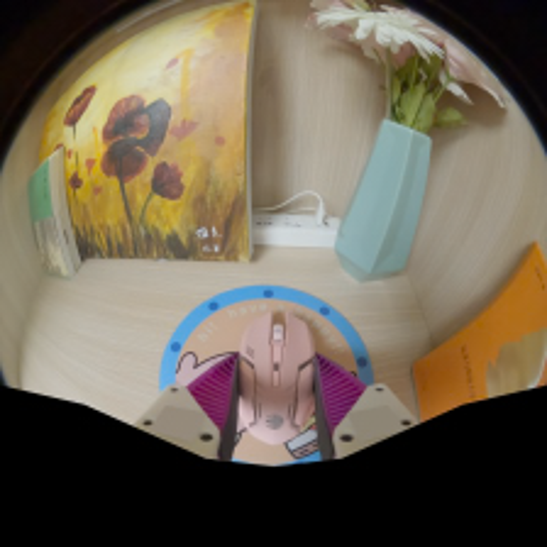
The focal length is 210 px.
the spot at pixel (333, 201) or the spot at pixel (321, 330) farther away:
the spot at pixel (333, 201)
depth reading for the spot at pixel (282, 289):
25.5 centimetres
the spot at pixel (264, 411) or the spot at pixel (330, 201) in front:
the spot at pixel (264, 411)
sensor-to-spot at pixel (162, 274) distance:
26.7 centimetres
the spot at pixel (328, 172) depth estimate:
28.9 centimetres
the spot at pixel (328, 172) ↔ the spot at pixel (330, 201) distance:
5.0 centimetres
